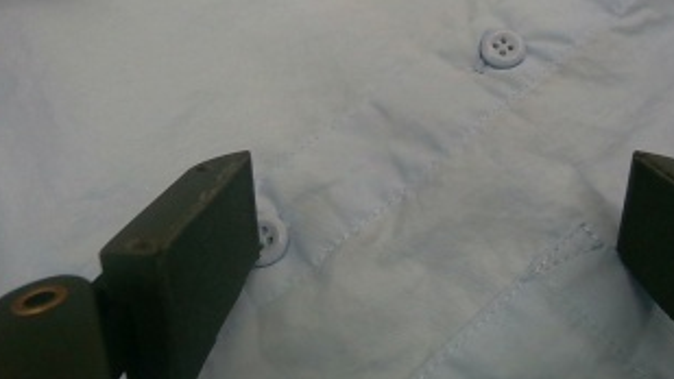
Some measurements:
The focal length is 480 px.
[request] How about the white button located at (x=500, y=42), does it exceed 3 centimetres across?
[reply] no
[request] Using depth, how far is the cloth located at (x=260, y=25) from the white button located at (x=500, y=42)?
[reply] about 7 centimetres
